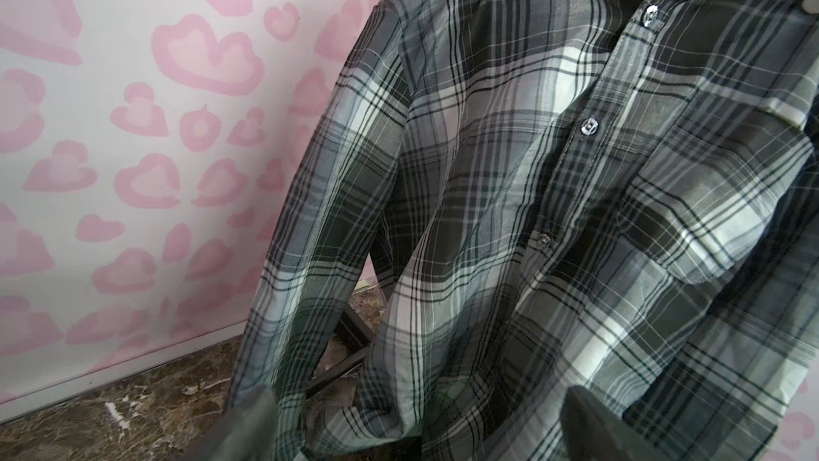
How far to the side of the end effector does the plaid cloth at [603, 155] lie? Tell me briefly. -> 5.2 inches right to line up with the plaid cloth.
How much does the wrist need to advance for the fingertips to be even with the plaid cloth? Tell me briefly. -> Estimated 6.5 inches.
Am I supposed to move up or down in my camera frame to point at the plaid cloth? Answer in a sentence. -> Move the hand up.
